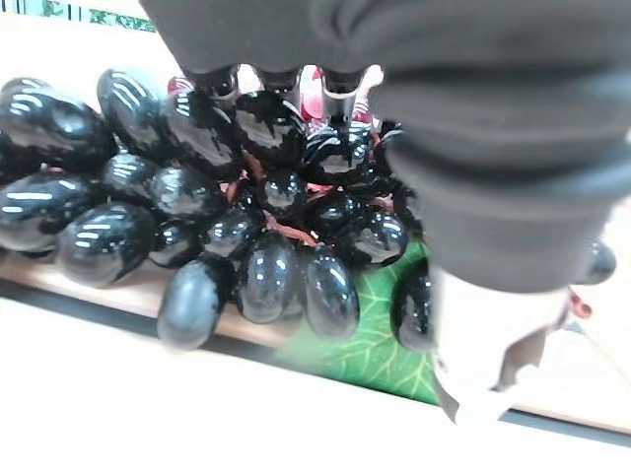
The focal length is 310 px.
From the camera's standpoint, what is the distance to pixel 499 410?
0.082 meters

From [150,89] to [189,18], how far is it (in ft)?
0.193

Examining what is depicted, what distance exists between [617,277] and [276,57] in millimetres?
234

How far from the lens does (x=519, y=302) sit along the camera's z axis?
0.203 feet

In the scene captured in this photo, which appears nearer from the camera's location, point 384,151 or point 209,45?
point 209,45

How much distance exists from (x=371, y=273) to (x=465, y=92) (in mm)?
80

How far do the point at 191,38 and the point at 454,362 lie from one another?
9.9cm

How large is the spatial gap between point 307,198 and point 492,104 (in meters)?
0.081

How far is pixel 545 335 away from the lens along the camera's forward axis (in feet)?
0.221

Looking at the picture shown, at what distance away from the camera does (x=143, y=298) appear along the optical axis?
0.384 feet

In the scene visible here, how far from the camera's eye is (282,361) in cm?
12.4

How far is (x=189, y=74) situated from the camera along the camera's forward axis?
0.302 feet

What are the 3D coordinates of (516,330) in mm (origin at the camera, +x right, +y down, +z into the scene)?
(41, 16, 66)

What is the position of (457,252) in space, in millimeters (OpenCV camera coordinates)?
(27, 0, 61)

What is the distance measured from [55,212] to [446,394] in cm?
13.3

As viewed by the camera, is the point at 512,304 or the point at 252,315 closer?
the point at 512,304

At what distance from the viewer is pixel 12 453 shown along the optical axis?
9.3 centimetres

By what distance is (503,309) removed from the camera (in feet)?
0.210

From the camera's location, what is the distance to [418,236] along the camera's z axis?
0.123 m

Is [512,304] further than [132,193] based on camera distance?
No

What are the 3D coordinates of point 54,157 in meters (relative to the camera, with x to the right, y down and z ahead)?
(-0.092, -0.033, 0.107)
